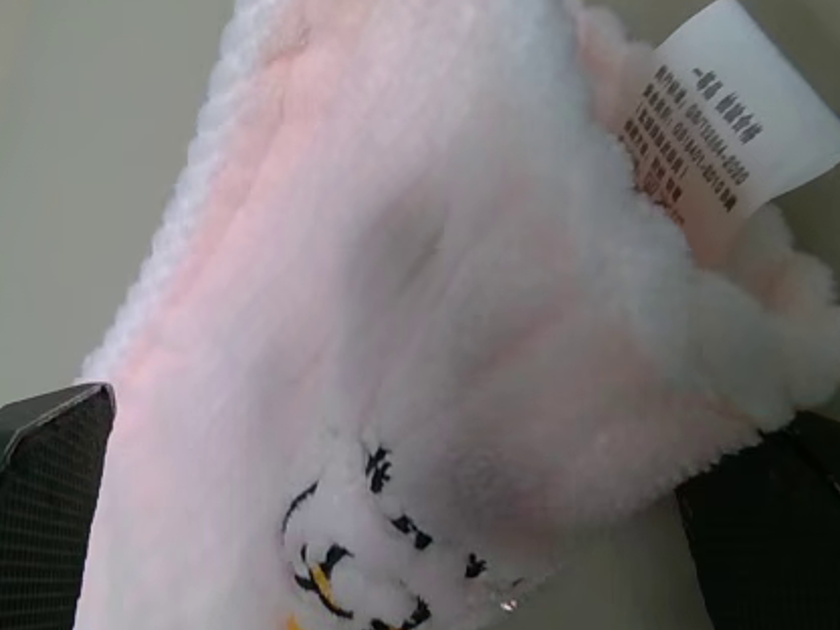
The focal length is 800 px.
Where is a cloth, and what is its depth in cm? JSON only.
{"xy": [412, 350], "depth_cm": 9.1}
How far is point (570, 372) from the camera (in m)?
0.071
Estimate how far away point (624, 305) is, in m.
0.066
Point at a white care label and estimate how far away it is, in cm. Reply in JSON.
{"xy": [727, 132], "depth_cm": 7.6}
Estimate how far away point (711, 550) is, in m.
0.079
